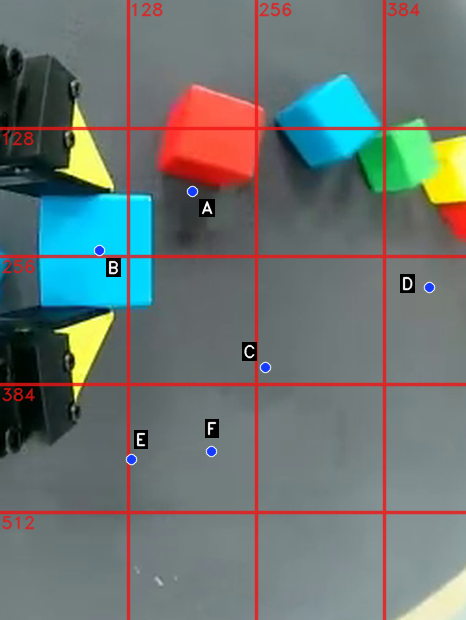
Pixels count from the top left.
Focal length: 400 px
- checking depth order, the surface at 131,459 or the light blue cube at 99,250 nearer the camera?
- The light blue cube at 99,250, it seems.
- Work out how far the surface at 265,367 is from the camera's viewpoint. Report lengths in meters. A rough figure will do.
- Maybe 0.19 m.
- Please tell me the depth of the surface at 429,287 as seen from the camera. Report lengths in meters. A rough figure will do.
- 0.23 m from the camera.
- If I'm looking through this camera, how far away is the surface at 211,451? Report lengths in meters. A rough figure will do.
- I'd estimate 0.18 m.
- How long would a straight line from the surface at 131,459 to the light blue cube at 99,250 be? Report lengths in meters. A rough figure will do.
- They're about 0.11 m apart.
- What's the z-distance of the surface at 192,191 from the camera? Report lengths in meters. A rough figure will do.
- The surface at 192,191 sits about 0.16 m away.
